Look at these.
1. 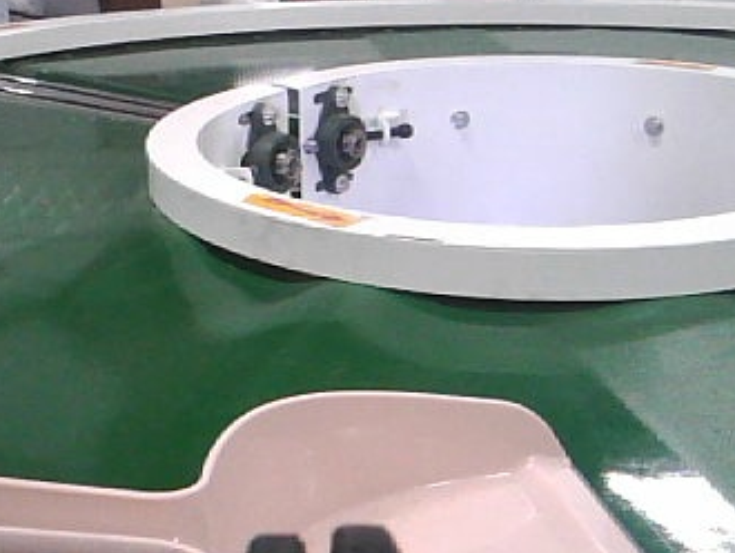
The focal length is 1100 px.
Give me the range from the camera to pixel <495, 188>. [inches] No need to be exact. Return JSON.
{"estimate_in": 47}
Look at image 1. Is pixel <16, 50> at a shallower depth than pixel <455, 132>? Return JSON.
{"estimate": false}
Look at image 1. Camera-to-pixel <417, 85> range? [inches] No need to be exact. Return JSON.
{"estimate_in": 46}
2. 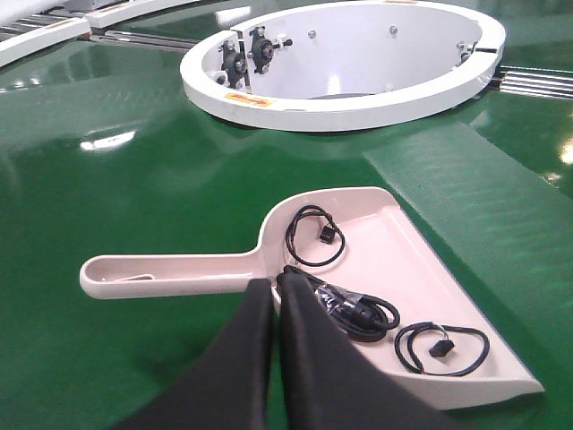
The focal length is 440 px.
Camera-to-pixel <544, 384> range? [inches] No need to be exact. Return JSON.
{"estimate_in": 12}
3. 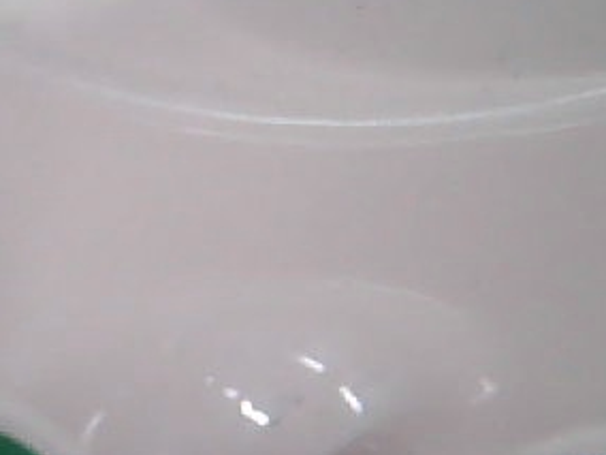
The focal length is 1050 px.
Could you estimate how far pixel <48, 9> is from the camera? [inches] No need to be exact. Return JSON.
{"estimate_in": 5}
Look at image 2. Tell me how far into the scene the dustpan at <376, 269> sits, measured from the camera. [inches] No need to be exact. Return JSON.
{"estimate_in": 16}
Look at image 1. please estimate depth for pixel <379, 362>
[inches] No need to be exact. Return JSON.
{"estimate_in": 22}
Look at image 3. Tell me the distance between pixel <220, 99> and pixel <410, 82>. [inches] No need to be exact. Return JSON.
{"estimate_in": 1}
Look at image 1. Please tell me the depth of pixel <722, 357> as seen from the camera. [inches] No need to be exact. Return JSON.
{"estimate_in": 22}
